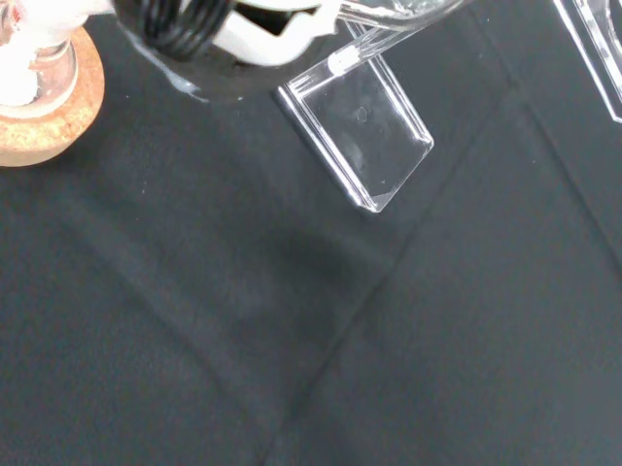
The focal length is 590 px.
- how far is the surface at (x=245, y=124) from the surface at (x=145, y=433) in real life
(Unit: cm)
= 18.6
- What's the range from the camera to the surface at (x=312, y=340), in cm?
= 37.4
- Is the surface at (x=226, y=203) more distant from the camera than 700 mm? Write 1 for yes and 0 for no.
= 0
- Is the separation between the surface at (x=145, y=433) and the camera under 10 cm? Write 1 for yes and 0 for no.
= 0
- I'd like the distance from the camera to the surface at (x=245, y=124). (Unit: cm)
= 36.7
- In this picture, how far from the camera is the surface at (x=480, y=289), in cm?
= 48.8
